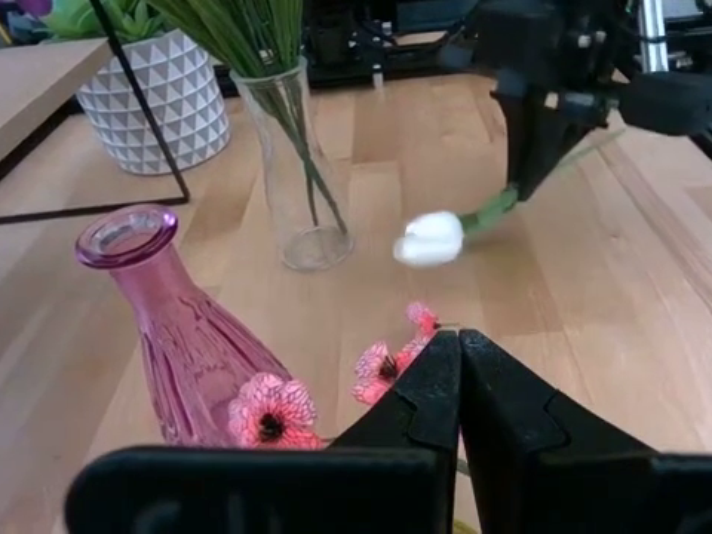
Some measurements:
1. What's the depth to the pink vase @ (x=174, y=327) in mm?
201
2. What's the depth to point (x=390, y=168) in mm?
471
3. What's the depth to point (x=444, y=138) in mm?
503
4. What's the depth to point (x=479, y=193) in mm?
421
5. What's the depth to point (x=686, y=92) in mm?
251
